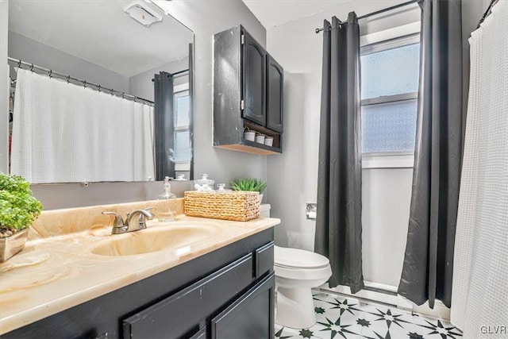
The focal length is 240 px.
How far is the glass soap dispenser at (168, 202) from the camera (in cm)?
123.5
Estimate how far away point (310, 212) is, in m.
2.184
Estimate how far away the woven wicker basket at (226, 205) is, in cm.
121.7
